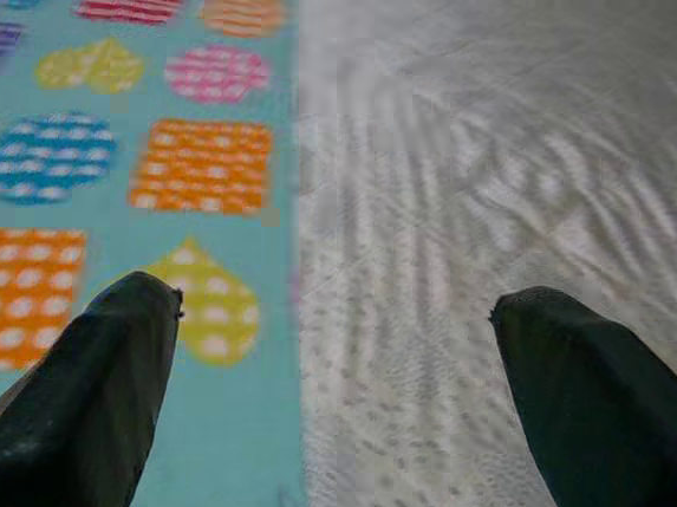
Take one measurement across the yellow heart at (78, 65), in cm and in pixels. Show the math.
Physical size ≈ 12.4 cm
Opposite edges: (38, 65), (143, 65)
Apparent size = 143 − 38 = 105 px
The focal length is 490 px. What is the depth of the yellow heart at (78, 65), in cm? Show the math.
Depth = focal length × physical size / apparent size = 490 × 12.4 / 105 = 57.9 cm
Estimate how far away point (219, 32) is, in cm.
66.5
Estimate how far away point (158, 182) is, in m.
0.485
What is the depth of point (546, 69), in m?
0.693
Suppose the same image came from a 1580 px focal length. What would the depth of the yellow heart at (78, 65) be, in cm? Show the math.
Depth = focal length × physical size / apparent size = 1580 × 12.4 / 105 = 186.6 cm
